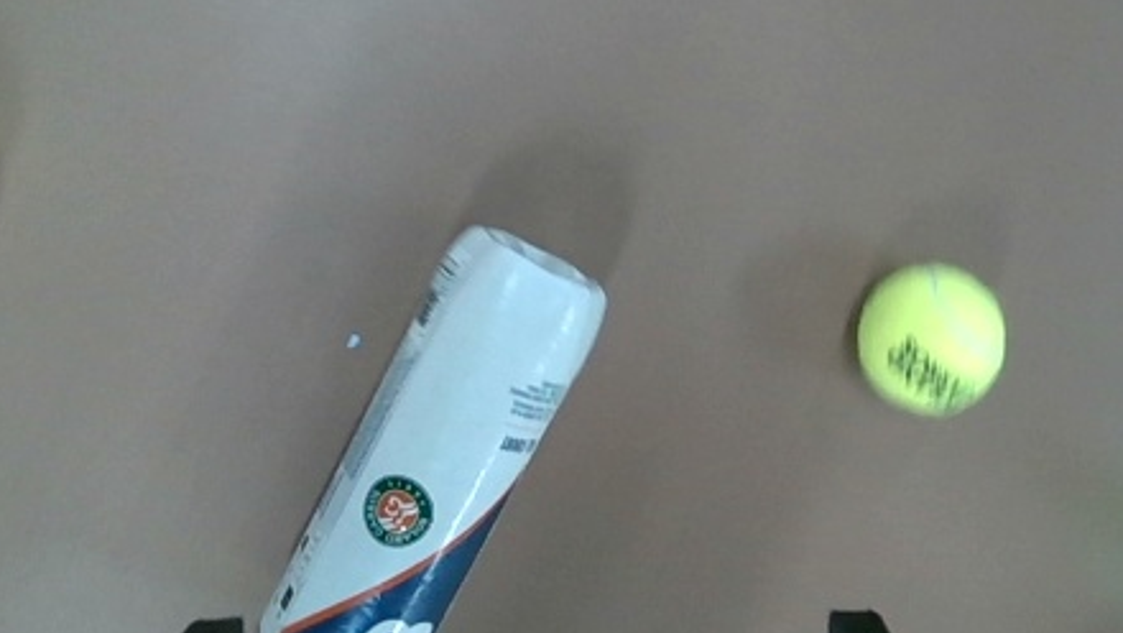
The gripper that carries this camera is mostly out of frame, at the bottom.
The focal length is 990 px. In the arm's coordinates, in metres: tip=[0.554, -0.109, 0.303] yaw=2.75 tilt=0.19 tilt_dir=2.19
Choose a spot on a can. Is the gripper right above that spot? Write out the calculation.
Can: pixel (491, 353)
Spot straight below the gripper: (473, 286)
Gap right in the image ≈ 0.006 m
Gap up in the image ≈ -0.026 m
Image right, in the arm's axes = (cos(yaw), sin(yaw)) = (cos(2.75), sin(2.75)) = (-0.924, 0.382)
Image up, in the arm's axes = (-sin(yaw), cos(yaw)) = (-0.382, -0.924)
Move = gap right × image right + gap up × image up = 0.006 × (-0.924, 0.382) + (-0.026) × (-0.382, -0.924) = (0.004, 0.026) m
New position = tip + move = (0.554, -0.109) + (0.004, 0.026) = (0.558, -0.083) m
Length of the move = √(0.004² + 0.026²) = 0.026 m
Lined up (within 0.02 m)? 0.026 ≥ 0.02, so no
